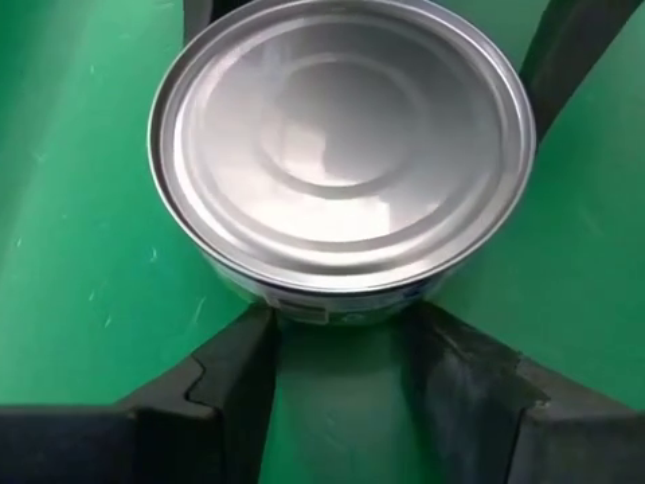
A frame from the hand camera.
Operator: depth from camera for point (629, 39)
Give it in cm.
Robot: 15.0 cm
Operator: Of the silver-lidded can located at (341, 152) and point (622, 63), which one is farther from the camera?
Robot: point (622, 63)
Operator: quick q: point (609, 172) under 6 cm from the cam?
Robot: no
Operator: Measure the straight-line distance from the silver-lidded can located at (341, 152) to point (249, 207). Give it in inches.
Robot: 0.9 in
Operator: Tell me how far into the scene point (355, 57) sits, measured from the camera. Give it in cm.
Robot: 9.7 cm
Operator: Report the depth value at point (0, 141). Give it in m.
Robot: 0.137 m
